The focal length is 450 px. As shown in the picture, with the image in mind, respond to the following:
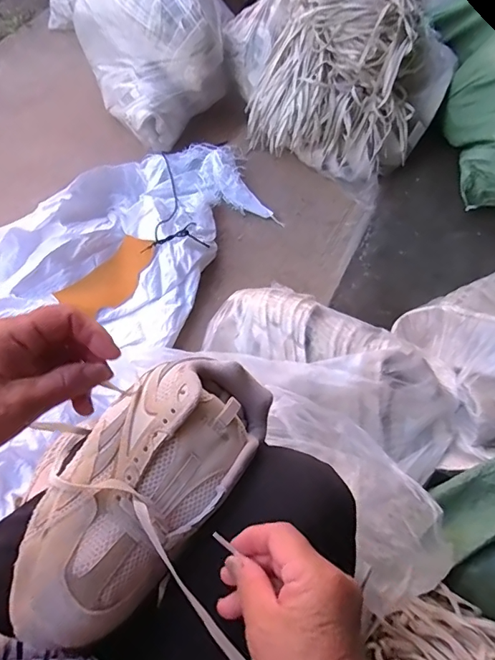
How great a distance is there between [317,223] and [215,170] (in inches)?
10.57

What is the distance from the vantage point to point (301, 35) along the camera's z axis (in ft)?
3.344

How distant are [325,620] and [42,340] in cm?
23.1

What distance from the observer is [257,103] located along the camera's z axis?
42.09 inches

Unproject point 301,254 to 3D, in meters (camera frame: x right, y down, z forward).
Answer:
(0.121, -0.172, 1.023)

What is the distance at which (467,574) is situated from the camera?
0.618 m

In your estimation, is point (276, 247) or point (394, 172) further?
point (394, 172)

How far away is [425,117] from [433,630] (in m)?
1.077

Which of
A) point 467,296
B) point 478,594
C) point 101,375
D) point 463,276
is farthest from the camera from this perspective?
point 463,276

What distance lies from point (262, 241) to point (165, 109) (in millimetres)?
401

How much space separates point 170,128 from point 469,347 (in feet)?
2.773

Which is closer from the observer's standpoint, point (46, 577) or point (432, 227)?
point (46, 577)

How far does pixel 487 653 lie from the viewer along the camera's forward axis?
543 millimetres

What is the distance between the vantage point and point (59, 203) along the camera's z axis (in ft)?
2.996

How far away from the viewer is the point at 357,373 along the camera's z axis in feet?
2.293

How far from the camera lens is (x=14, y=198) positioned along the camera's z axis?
1.021 meters

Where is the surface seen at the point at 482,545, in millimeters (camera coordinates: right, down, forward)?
(310, 285, 603)

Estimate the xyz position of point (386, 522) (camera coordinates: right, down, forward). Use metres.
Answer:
(0.183, 0.254, 0.600)

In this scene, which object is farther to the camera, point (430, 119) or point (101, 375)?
point (430, 119)

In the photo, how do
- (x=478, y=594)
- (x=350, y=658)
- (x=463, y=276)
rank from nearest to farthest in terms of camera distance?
(x=350, y=658)
(x=478, y=594)
(x=463, y=276)

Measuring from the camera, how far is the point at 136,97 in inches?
42.55

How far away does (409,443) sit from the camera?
68.9 centimetres

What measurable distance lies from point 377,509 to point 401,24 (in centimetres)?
98.2
